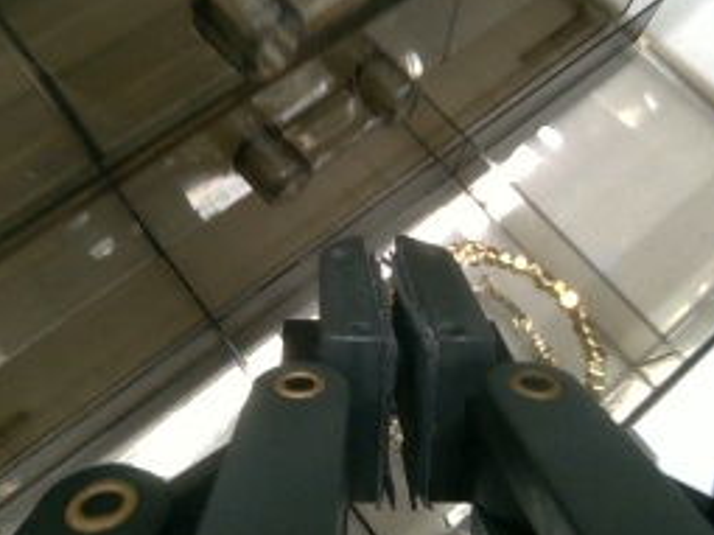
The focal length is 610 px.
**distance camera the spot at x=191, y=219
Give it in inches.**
Approx. 4.3 inches.

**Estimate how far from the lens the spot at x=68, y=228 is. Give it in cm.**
Approx. 8.7 centimeters.

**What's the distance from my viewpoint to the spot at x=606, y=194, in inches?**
Approx. 6.4 inches.

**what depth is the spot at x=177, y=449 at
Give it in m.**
Approx. 0.134 meters.

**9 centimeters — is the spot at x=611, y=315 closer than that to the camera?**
No.

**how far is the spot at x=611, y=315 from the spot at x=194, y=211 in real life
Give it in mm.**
Approx. 103 millimeters.

